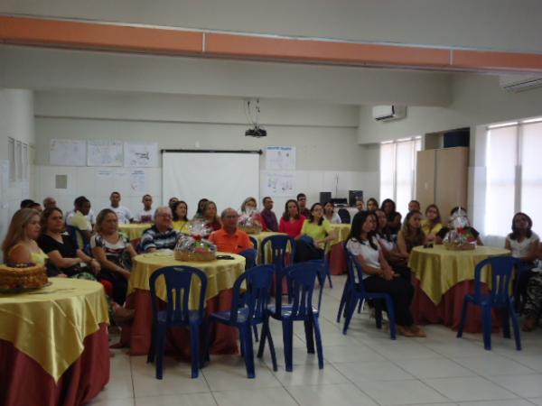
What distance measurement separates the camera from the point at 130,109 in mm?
11555

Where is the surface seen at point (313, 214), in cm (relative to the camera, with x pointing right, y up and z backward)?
(58, -15, -790)

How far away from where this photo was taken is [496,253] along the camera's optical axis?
19.2 ft

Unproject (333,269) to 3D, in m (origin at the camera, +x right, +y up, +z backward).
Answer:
(0.96, -1.02, -8.92)

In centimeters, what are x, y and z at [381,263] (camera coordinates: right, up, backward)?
(109, -60, -570)

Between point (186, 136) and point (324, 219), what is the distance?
493 cm

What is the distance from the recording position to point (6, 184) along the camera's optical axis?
26.0ft

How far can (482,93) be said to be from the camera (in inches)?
348

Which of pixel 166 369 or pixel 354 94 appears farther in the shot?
pixel 354 94

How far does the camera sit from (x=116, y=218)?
18.3 ft

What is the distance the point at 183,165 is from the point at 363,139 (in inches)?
155

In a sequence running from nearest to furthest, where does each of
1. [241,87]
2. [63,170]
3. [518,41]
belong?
[518,41] → [241,87] → [63,170]

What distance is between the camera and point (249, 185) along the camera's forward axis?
12.2 meters

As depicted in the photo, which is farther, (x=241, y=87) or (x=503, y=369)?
(x=241, y=87)

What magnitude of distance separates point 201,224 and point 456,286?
2.57 meters

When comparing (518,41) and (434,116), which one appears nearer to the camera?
(518,41)

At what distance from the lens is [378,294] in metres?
5.47

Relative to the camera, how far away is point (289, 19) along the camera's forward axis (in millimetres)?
4883

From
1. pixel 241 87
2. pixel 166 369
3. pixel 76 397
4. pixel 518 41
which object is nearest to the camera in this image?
pixel 76 397

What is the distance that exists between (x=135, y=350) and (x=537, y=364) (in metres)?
3.26

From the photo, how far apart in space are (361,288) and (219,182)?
696 cm

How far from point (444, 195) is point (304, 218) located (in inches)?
102

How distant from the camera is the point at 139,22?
4.62 metres
